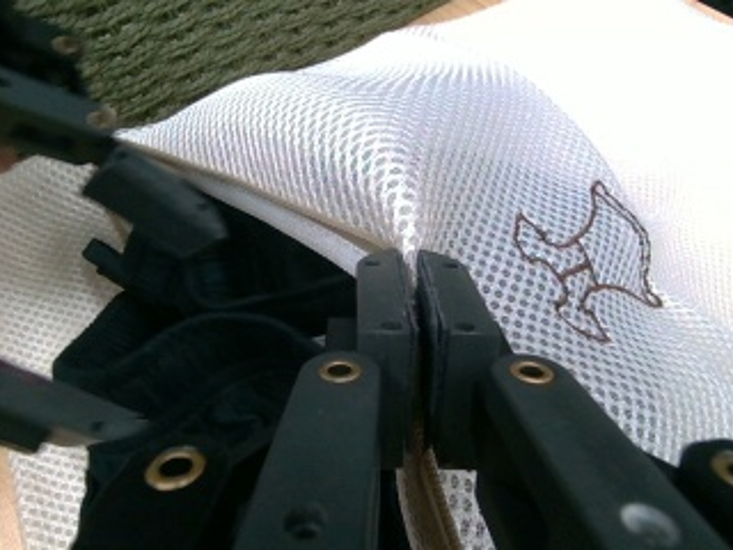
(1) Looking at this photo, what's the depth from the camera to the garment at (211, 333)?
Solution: It's 16.0 cm away.
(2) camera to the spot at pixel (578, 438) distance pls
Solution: Around 6.3 cm.
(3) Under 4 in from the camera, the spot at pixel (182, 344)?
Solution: No
